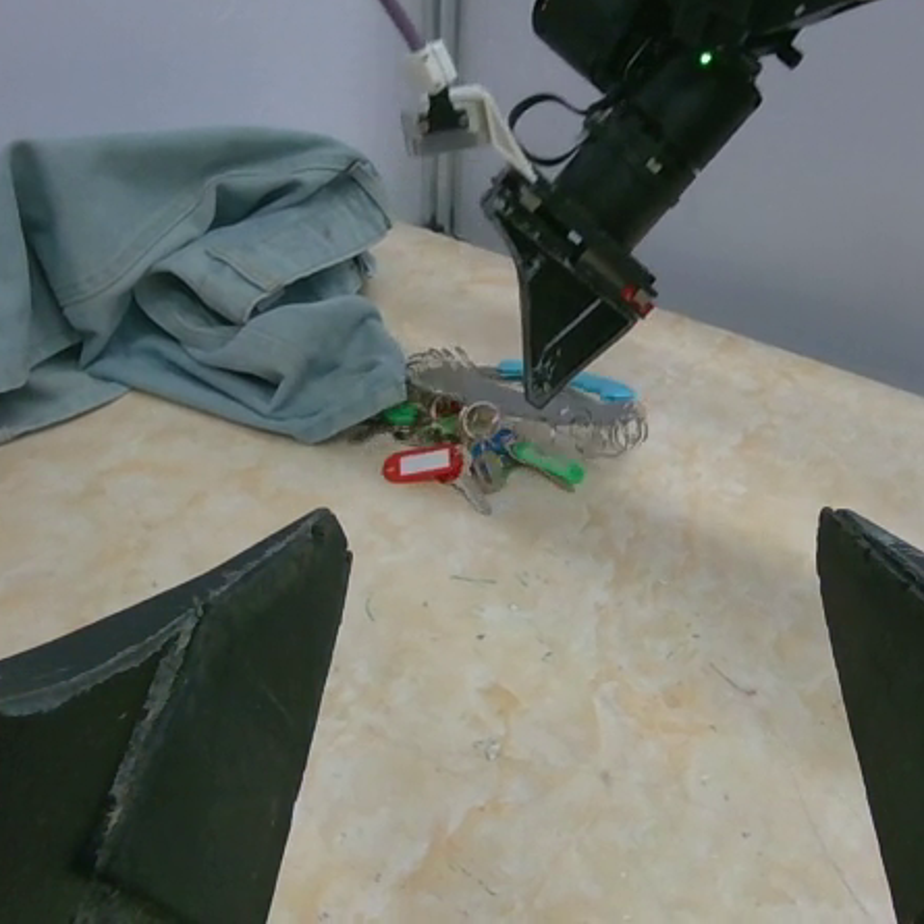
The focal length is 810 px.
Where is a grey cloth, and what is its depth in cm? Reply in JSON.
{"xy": [185, 268], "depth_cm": 53.1}
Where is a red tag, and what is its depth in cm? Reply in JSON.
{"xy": [439, 462], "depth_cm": 49.4}
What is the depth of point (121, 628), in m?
0.09
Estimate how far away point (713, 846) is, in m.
0.32
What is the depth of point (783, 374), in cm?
65.3
